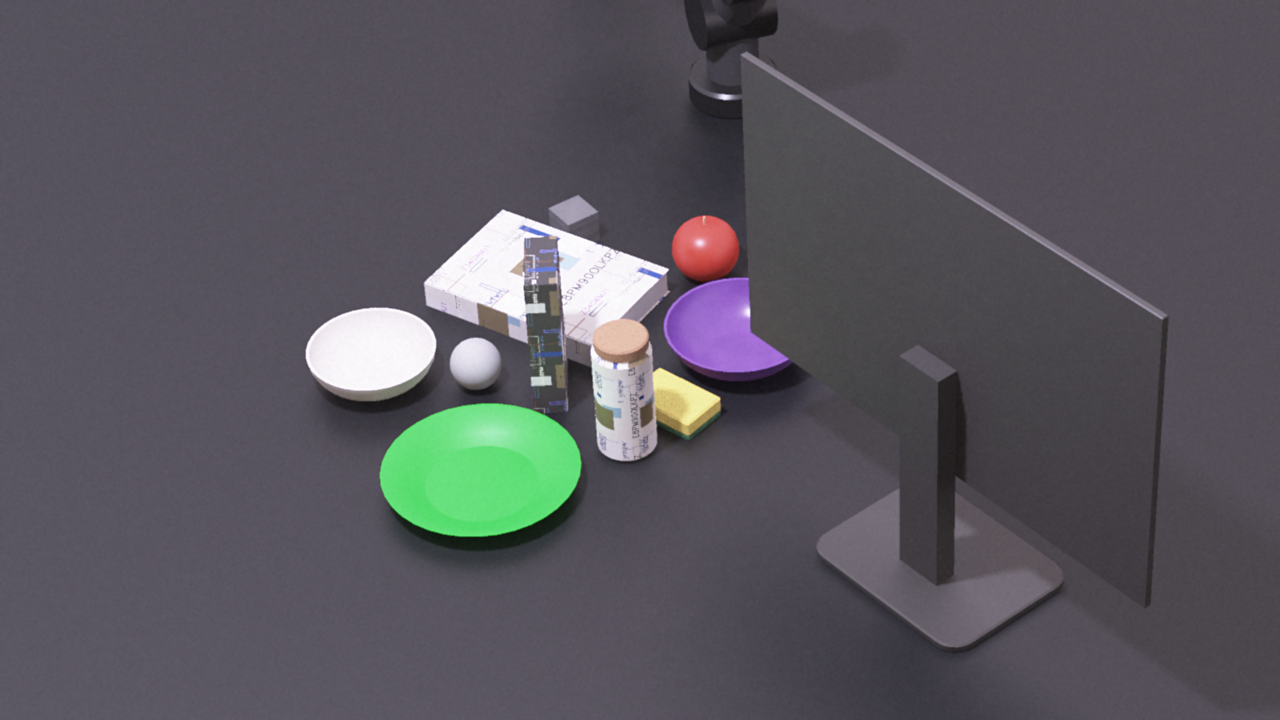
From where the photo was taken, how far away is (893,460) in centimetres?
368.2

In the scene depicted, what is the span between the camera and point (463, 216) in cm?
405.5

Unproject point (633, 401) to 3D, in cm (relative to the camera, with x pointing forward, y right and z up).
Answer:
(364.4, -0.7, -4.4)

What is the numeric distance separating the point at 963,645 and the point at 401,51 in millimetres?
1269

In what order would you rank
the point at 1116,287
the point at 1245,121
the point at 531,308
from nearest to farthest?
1. the point at 1116,287
2. the point at 531,308
3. the point at 1245,121

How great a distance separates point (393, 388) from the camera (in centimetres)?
375.7

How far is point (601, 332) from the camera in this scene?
363.1 centimetres

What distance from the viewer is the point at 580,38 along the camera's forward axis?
4.331m

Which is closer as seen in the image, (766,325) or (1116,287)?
(1116,287)

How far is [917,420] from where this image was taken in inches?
133.98

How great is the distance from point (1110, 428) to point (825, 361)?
1.404ft

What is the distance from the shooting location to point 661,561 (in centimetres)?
357.7

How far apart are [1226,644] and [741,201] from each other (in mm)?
898

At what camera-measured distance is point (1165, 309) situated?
3858 millimetres

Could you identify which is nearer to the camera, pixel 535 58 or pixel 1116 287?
pixel 1116 287

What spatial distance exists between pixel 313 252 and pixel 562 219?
296 millimetres

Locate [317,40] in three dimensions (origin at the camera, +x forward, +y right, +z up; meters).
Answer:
(4.356, -0.407, 0.403)
